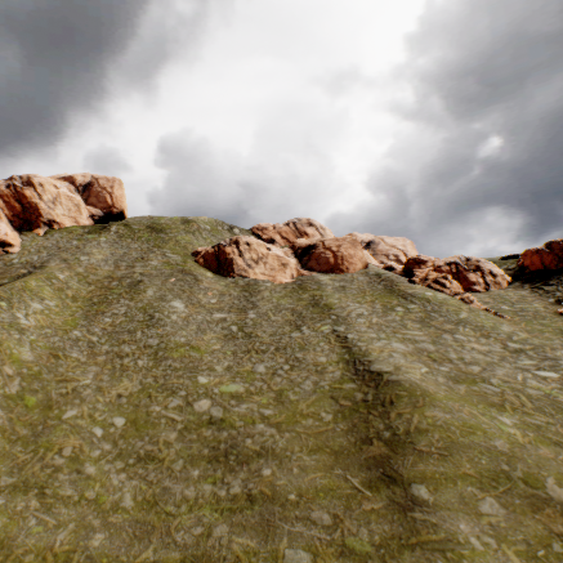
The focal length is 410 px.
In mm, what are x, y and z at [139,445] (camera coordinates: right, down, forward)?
(-8802, 10000, 25012)

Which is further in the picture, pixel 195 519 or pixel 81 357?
pixel 81 357

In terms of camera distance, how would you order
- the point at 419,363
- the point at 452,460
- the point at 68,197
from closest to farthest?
the point at 452,460, the point at 419,363, the point at 68,197

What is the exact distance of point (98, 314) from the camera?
135 ft

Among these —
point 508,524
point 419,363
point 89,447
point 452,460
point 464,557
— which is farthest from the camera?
point 419,363

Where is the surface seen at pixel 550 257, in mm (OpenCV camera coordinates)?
(33924, -3357, 57735)

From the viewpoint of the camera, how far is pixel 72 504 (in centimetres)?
2044

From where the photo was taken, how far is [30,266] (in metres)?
53.5

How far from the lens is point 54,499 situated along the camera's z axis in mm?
20549

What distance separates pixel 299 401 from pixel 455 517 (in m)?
11.7

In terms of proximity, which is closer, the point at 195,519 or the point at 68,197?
the point at 195,519

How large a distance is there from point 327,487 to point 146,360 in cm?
1909

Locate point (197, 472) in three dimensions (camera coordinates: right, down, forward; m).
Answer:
(-4.75, 10.46, 22.99)

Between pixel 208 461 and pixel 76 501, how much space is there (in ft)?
23.1

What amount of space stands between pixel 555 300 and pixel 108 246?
2357 inches

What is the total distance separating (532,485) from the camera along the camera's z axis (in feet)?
69.0

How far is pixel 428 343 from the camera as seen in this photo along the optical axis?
36.6m

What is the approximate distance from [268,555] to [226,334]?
23439mm

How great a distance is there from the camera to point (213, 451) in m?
24.5

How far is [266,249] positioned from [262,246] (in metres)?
0.85

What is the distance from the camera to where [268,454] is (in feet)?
78.9

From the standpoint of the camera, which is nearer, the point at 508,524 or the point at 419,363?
the point at 508,524

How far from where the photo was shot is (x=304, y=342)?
37.4 meters
